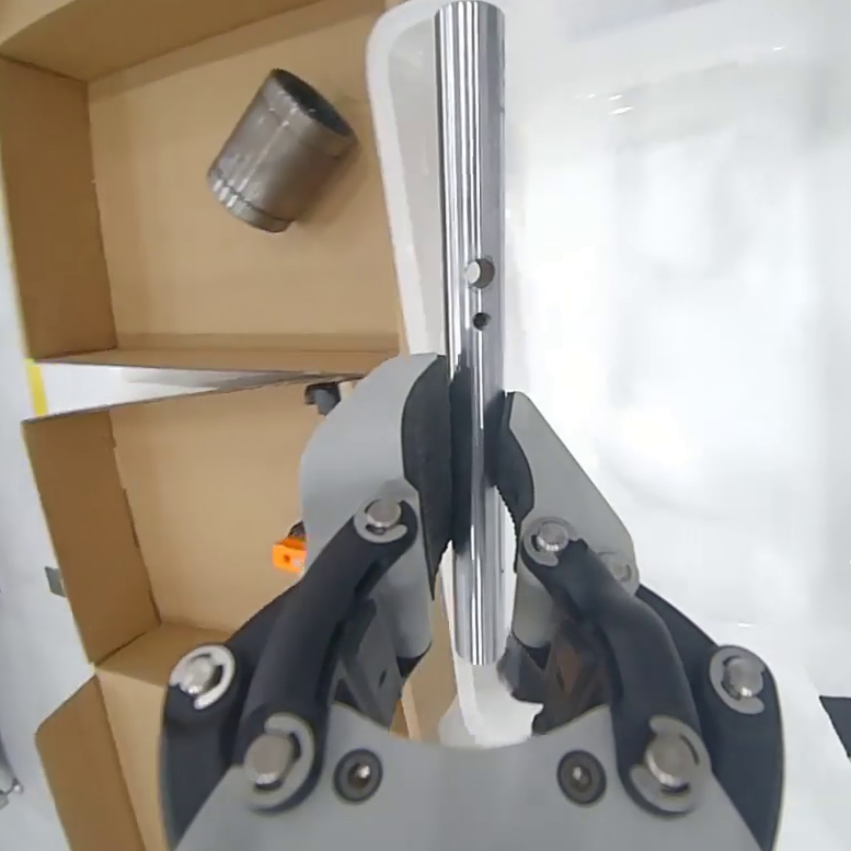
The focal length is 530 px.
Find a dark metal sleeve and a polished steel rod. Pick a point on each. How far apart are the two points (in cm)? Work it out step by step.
Dark metal sleeve: pixel (280, 150), depth ≈ 26.8 cm
Polished steel rod: pixel (472, 242), depth ≈ 11.9 cm
Offset across the image ≈ 13.7 cm
Depth offset = 26.8 − 11.9 = 14.9 cm
Total distance = √(offset across the image² + depth offset²) = √(13.7² + 14.9²) = 20.2 cm
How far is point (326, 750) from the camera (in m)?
0.060
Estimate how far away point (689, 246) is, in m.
0.244
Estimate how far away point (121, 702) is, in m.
0.402
